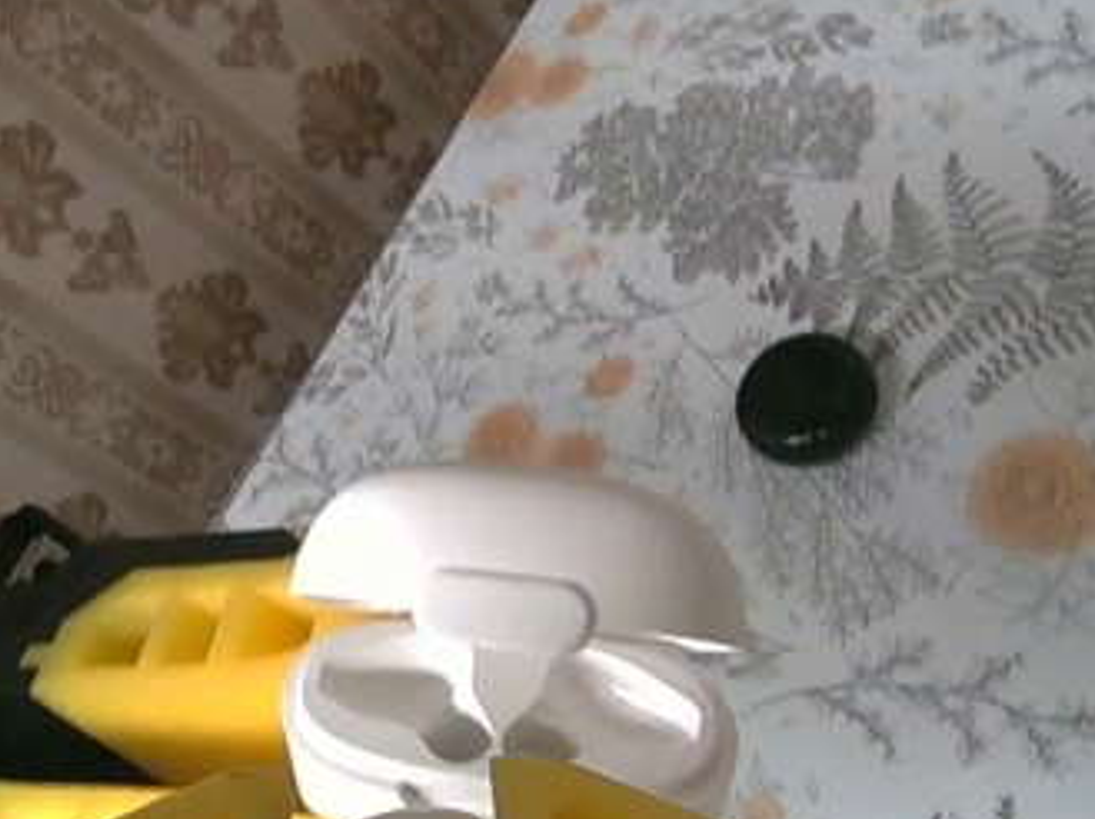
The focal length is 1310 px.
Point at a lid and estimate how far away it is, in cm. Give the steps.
Position in the image: (387, 534)
Endpoints: (315, 521), (737, 574)
Size in the image = √((737 − 315)² + (574 − 521)²) = 425 px
Real size ≈ 4.2 cm
Depth = focal length × real size ÷ size in the image = 1310 × 4.2 ÷ 425 = 12.9 cm
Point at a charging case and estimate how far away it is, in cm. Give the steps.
Position in the image: (381, 730)
Endpoints: (312, 647), (748, 635)
Size in the image = √((748 − 312)² + (647 − 635)²) = 436 px
Real size ≈ 4.4 cm
Depth = focal length × real size ÷ size in the image = 1310 × 4.4 ÷ 436 = 13.2 cm
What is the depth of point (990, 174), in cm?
46.2
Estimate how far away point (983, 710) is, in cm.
37.2
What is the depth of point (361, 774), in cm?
12.5
